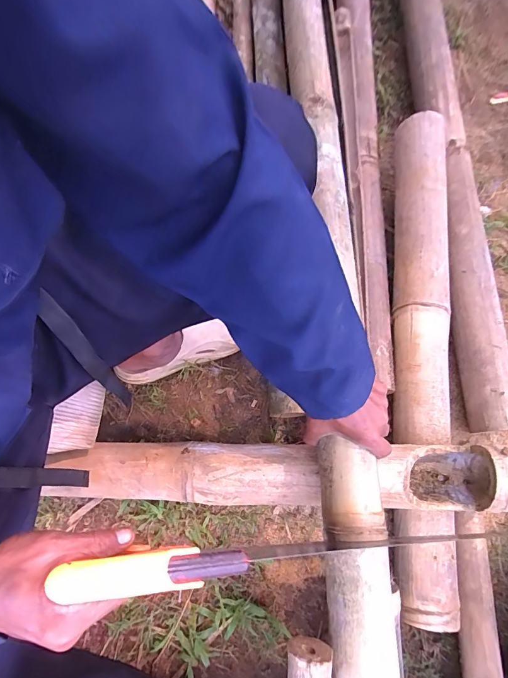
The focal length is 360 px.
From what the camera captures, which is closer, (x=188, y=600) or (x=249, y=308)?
(x=249, y=308)

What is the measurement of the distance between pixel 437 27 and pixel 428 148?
1.069 ft

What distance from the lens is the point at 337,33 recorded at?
83.8 cm

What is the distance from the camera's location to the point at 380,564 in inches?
13.93

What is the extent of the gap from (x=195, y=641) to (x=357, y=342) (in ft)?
1.749

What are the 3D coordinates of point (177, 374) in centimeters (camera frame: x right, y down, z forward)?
(-15.0, 8.7, 67.9)

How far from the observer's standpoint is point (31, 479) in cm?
38.0

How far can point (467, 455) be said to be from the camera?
46.9 centimetres

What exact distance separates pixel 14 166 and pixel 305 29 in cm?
73.4

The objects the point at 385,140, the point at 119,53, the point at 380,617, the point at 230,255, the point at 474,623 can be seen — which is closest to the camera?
the point at 119,53

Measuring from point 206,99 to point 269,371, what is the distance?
0.792ft

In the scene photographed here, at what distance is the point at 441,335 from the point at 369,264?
0.581ft

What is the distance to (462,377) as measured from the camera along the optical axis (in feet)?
2.079

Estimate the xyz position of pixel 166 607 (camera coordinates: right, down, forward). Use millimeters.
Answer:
(-146, 453, 508)

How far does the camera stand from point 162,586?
9.13 inches

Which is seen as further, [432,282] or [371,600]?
[432,282]

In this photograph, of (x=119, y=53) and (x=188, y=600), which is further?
(x=188, y=600)

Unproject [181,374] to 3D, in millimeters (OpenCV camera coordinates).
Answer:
(-142, 87, 679)

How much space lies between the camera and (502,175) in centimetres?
83.5

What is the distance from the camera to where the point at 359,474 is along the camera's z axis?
398mm

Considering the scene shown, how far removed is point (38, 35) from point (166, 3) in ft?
0.212

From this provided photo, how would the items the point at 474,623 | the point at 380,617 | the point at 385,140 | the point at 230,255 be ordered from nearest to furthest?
the point at 230,255, the point at 380,617, the point at 474,623, the point at 385,140

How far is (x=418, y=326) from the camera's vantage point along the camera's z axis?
1.988 ft
